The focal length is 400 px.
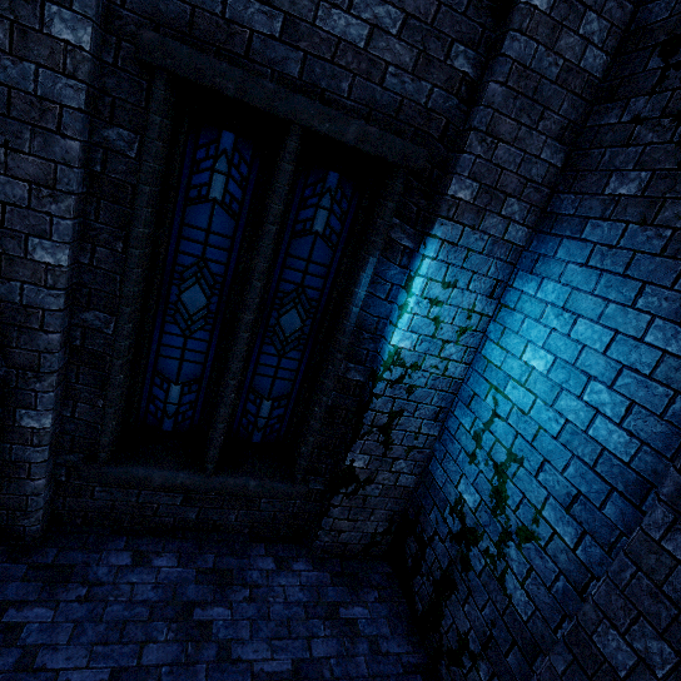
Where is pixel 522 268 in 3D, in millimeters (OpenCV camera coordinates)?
(1854, -726, 4040)

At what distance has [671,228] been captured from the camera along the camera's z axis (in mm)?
2733

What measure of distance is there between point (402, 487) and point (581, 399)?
240 centimetres

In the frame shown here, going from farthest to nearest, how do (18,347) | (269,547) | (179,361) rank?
(269,547)
(179,361)
(18,347)

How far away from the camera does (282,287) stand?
4.21m

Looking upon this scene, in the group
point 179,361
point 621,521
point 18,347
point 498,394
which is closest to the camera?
point 621,521

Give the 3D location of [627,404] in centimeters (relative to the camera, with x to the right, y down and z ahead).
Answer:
(201, 45, 274)

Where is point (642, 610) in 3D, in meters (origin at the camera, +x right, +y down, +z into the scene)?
(1.65, 1.47, 2.12)

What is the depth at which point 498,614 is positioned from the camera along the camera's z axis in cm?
336

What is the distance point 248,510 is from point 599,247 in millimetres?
4495

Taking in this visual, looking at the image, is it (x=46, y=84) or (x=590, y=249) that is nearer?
(x=46, y=84)

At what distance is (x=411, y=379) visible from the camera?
421 cm

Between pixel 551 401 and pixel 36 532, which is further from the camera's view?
pixel 36 532

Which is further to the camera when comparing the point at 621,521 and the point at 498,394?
the point at 498,394

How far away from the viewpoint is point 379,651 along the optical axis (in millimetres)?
3996

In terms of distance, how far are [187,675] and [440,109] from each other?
17.4ft

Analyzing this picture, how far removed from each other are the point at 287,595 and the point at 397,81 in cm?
511

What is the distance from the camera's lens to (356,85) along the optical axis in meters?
3.36

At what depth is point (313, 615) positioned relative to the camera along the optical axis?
4146 millimetres

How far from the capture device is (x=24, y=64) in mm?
2674

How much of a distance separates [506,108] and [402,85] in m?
0.90

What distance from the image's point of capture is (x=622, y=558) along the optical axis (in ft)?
7.45

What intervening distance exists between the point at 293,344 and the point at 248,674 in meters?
3.06
